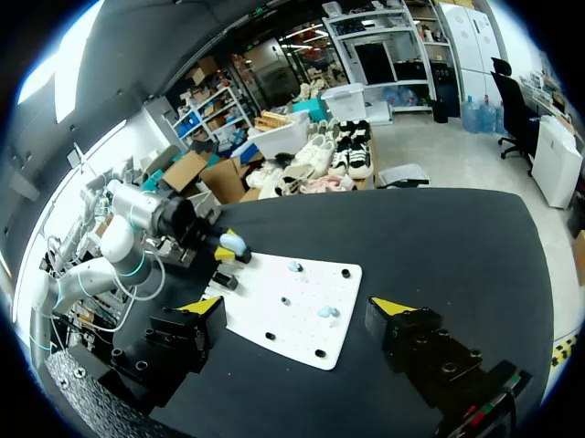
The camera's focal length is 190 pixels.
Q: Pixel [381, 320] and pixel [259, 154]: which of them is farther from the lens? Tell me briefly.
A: Probably pixel [259, 154].
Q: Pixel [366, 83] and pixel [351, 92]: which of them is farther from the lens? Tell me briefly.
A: pixel [366, 83]
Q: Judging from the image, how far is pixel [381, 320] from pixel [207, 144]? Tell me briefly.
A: Around 4.57m.
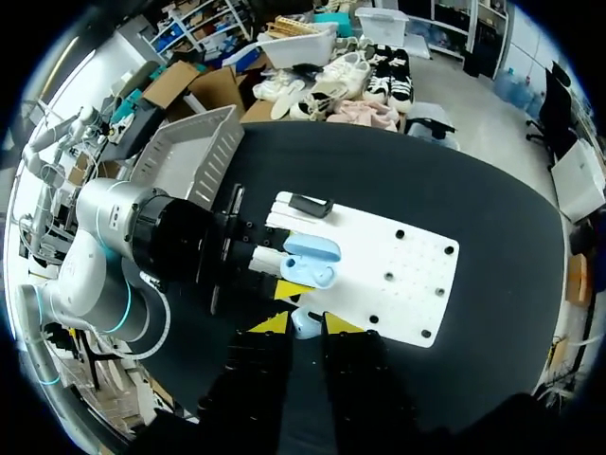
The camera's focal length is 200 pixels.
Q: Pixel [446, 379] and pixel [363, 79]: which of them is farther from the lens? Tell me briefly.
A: Probably pixel [363, 79].
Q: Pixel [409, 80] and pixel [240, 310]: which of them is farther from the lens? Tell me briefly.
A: pixel [409, 80]
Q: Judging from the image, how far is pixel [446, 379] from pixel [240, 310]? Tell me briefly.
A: Around 0.35m.
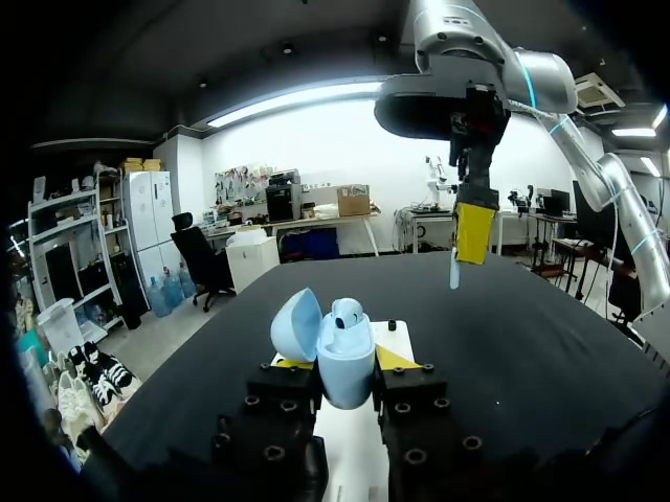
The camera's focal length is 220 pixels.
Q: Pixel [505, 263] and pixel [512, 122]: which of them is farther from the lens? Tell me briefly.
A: Probably pixel [512, 122].
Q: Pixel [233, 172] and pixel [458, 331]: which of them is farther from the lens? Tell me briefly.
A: pixel [233, 172]
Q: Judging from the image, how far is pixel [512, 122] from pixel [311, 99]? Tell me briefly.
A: Around 3.21m.
